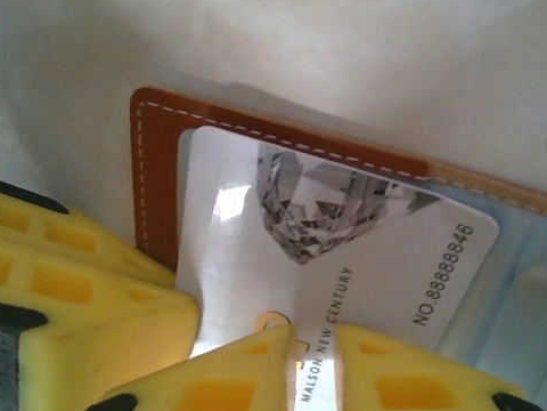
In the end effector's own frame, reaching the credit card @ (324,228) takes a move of 0 cm to the right, 3 cm up and 0 cm forward.
